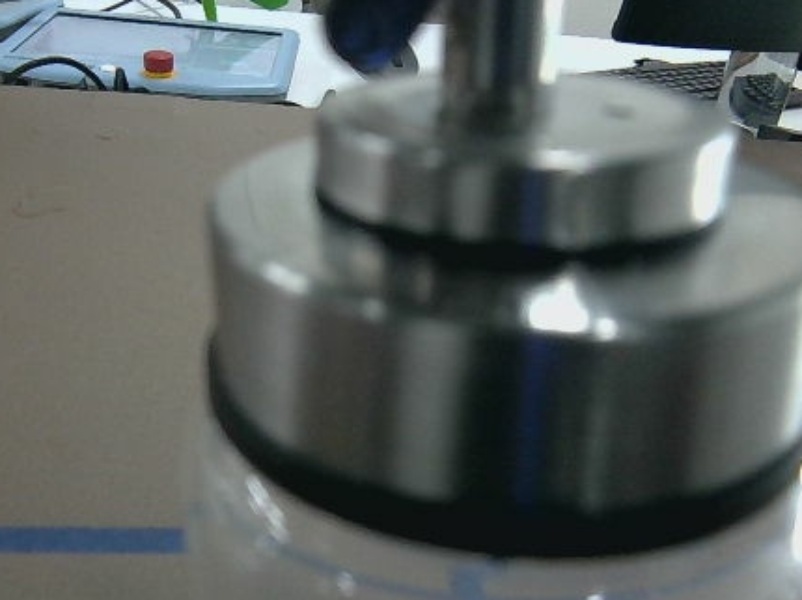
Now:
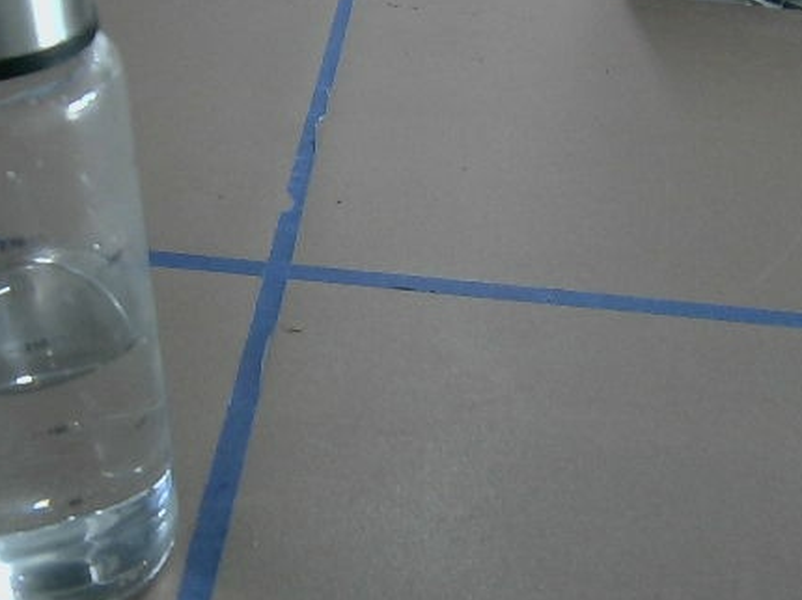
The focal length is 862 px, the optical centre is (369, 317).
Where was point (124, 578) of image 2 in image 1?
out of view
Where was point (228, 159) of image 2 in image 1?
hidden
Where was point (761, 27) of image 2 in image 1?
out of view
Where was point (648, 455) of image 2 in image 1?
out of view
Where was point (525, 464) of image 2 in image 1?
out of view
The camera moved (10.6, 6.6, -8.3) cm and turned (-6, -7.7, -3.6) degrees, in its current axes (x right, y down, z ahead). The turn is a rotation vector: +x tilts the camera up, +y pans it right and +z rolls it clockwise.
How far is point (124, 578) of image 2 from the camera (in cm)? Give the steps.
Same point in image 1: out of view, so can't triangulate
Depth by eye ≈ 23.0 cm
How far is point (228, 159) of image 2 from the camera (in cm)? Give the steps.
Same point in image 1: hidden, so can't triangulate
Depth by eye ≈ 42.5 cm
